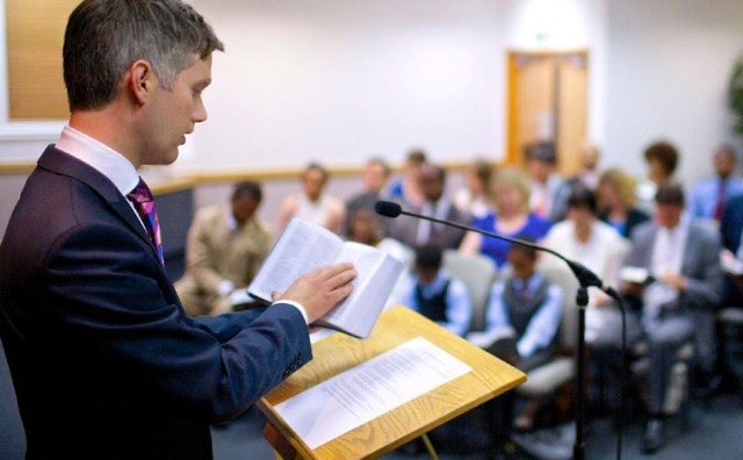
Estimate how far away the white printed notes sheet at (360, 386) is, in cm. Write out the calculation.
Edges: (291, 430), (448, 353)
Actual span ≈ 29.8 cm
Span in pixels = sqrt((448 - 291)^2 + (430 - 353)^2) = 175 px
Focal length ≈ 690 px
Depth = focal length * actual span / span in pixels = 690 * 29.8 / 175 = 117.5 cm
